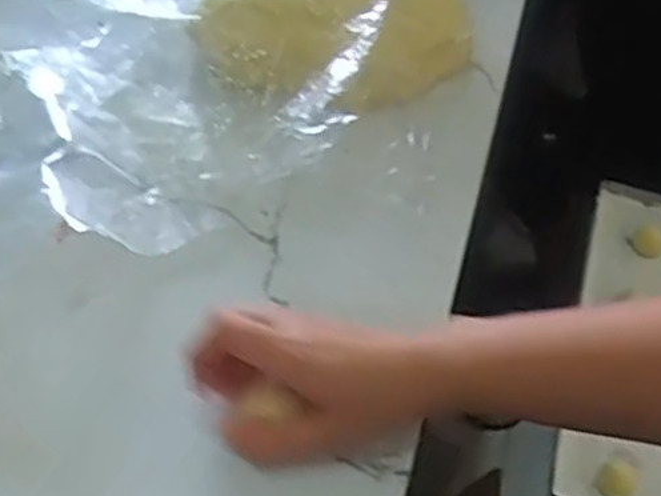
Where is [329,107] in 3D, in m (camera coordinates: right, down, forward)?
(0.000, -0.091, 0.556)

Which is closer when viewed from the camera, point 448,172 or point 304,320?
point 304,320

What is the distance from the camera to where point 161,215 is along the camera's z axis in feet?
1.81

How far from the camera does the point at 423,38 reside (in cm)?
61.4

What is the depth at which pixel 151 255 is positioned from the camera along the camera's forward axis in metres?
0.52

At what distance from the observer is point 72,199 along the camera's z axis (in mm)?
512

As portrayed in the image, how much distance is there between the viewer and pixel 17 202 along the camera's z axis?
52.7 cm

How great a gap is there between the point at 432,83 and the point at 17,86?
0.956ft

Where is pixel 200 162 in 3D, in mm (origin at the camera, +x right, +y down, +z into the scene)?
(-87, -57, 576)

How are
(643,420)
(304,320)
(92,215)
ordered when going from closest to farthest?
(643,420) < (304,320) < (92,215)

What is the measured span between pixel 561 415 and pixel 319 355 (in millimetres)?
120

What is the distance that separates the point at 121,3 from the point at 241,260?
0.25m

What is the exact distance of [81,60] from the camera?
0.63 metres

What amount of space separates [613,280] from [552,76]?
1.575ft

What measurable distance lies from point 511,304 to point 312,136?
3.336ft

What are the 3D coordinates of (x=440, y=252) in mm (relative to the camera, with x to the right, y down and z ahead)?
(67, 3, 526)

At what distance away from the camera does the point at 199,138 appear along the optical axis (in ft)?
1.93

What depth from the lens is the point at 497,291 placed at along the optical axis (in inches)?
58.37

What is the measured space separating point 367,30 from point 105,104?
0.19 m

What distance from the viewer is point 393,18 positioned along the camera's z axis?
601 millimetres

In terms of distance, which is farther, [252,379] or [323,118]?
[323,118]

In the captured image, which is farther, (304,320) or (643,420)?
(304,320)

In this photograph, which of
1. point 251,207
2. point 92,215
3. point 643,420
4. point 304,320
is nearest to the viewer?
point 643,420
